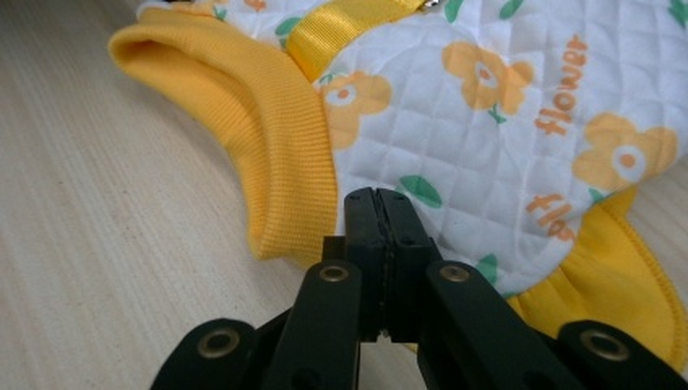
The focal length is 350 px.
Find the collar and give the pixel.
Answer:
(250,104)

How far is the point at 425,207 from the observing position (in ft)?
0.284

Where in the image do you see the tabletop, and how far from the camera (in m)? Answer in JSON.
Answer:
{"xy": [98, 244], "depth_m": 0.134}

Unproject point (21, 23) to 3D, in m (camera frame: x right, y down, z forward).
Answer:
(-0.159, -0.085, 0.174)

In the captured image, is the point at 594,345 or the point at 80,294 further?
the point at 80,294

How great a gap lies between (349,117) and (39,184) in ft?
0.453

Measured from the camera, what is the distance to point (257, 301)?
125 mm

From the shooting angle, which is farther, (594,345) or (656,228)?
(656,228)

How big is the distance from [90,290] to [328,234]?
0.100m

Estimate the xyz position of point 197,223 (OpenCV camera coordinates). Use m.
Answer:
(-0.056, 0.011, 0.135)

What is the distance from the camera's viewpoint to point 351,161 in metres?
0.091

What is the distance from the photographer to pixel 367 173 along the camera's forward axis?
91 millimetres

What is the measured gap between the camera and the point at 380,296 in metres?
0.077

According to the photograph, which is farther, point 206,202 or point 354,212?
point 206,202

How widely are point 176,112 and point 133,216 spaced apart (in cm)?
4.7

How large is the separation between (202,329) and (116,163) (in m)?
0.117

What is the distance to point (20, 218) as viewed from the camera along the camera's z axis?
0.458ft

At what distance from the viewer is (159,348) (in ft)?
0.397

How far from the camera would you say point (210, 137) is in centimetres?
14.7
